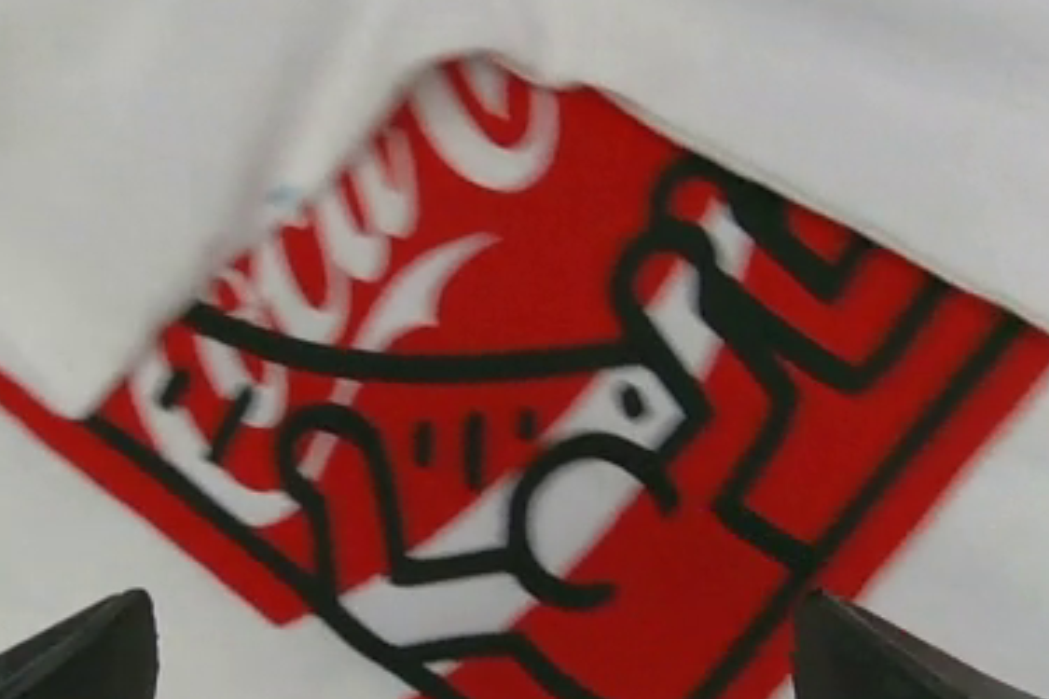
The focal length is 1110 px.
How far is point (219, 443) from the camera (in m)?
0.275
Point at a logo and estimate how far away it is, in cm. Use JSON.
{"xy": [555, 401], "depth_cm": 26.1}
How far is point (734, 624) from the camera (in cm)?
25.9
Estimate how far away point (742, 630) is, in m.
0.259
